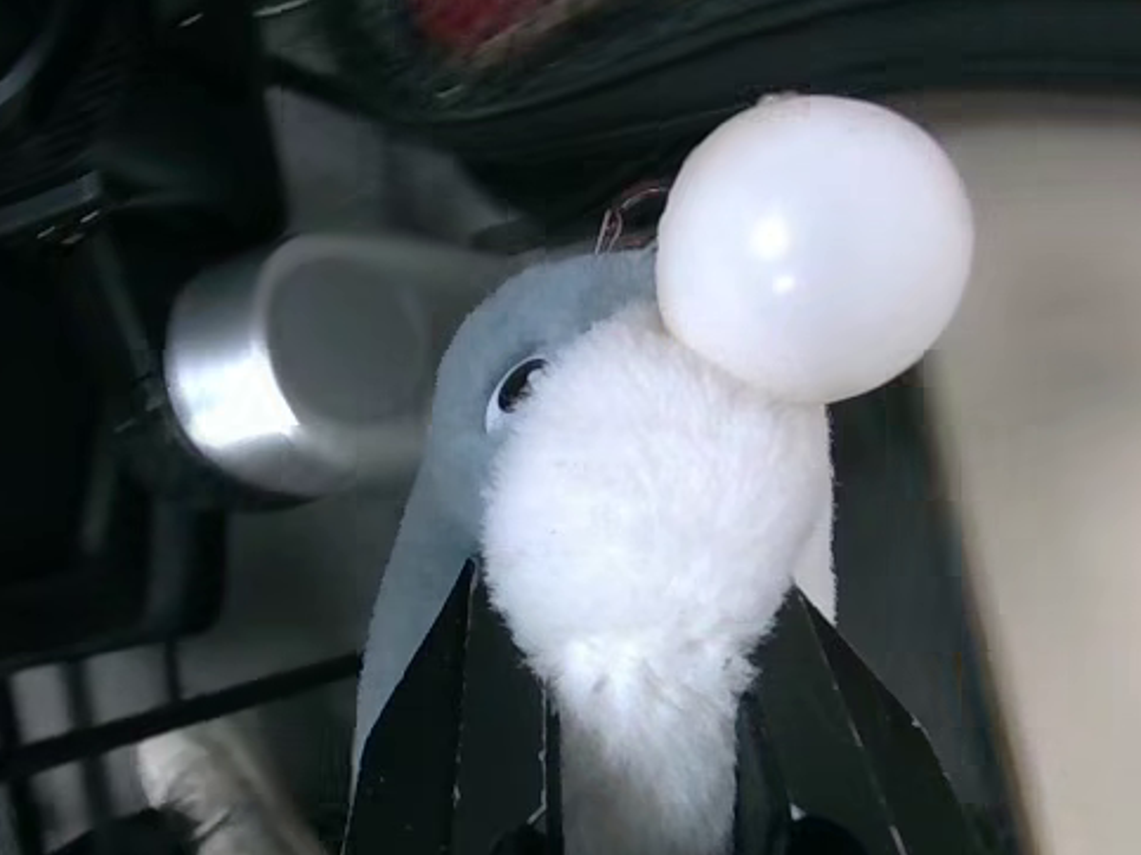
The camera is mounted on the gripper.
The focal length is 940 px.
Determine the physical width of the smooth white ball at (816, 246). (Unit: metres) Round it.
Looks like 0.02 metres.
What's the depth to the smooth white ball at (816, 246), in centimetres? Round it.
I'd say 6 centimetres.
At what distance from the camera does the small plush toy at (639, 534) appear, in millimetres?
Looks like 67 millimetres.
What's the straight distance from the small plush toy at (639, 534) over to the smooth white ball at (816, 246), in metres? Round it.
Best guess: 0.02 metres.
